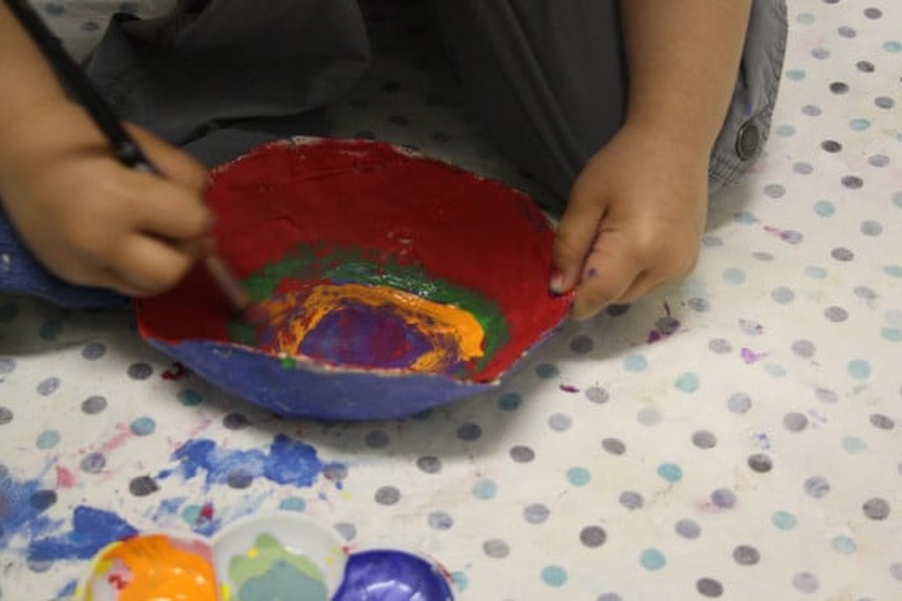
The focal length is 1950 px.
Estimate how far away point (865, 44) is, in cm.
108.0
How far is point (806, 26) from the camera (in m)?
1.090
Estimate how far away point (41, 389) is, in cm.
86.7
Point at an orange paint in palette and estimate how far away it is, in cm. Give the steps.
Location: (153, 571)
Edges: (94, 574), (211, 569)
Apparent size = √((211 - 94)² + (574 - 569)²) = 117 px
True size ≈ 4.8 cm
Depth = focal length × true size / apparent size = 1950 × 4.8 / 117 = 80.0 cm
